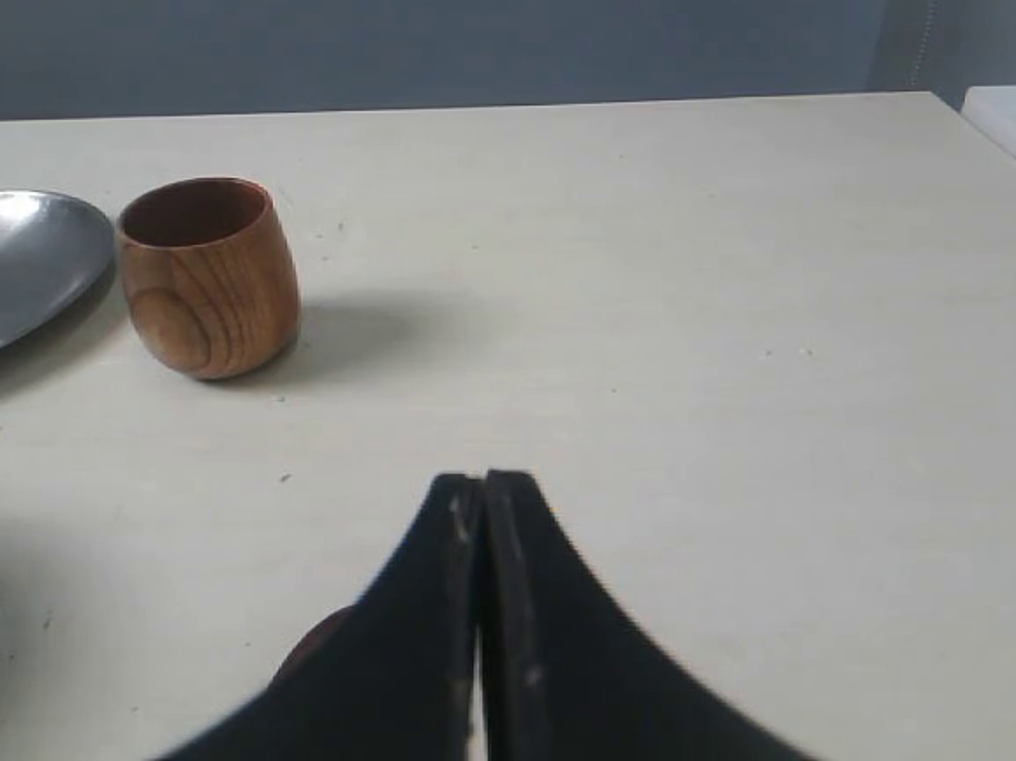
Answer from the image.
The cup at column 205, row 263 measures 7.2 cm across.
